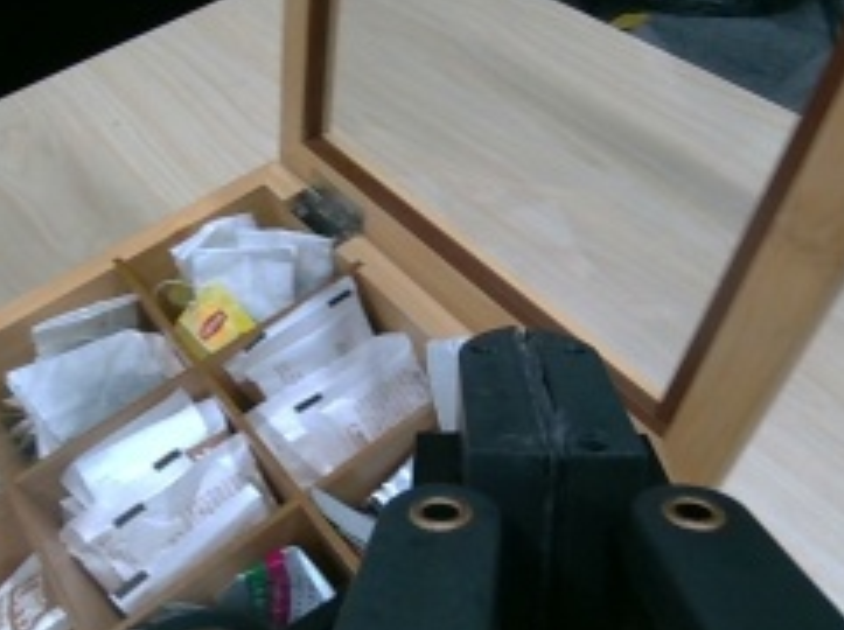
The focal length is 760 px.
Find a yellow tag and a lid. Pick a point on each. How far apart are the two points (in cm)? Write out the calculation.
Yellow tag: at (215, 320), depth: about 29.5 cm
Lid: at (422, 54), depth: about 28.2 cm
Difference in the image plane: about 12.7 cm
Depth difference = 29.5 - 28.2 = 1.3 cm
Distance = sqrt(difference in the image plane^2 + depth difference^2) = sqrt(12.7^2 + 1.3^2) = 12.8 cm
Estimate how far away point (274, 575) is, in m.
0.217
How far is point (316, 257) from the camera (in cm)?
30.1
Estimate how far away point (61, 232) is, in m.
0.427
